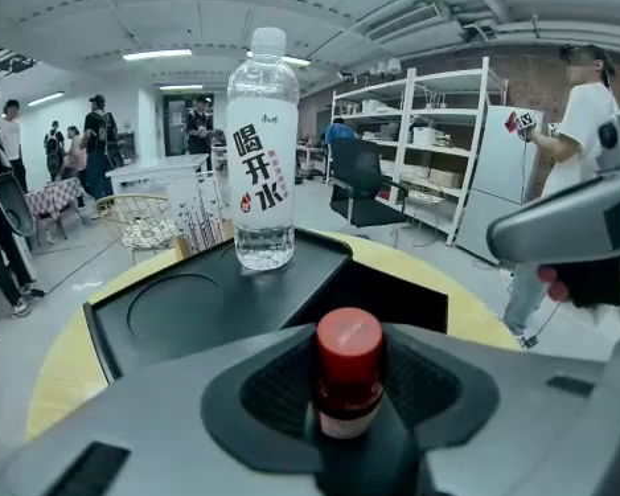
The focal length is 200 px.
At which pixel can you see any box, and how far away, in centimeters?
column 373, row 294, 21.8 centimeters
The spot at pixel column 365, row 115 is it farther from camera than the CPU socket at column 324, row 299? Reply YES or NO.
no CPU socket visible
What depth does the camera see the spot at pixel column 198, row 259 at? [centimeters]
21.1
